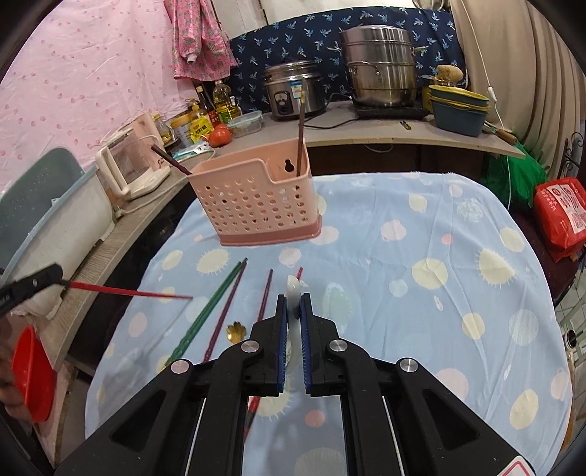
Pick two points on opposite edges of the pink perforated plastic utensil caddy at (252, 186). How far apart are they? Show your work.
Physical size ≈ 15.8 cm
Opposite edges: (244, 149), (265, 244)
Size in the image = √((265 − 244)² + (244 − 149)²) = 97 px
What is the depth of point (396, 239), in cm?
31.2
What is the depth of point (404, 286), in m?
0.254
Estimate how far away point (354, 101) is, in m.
0.765
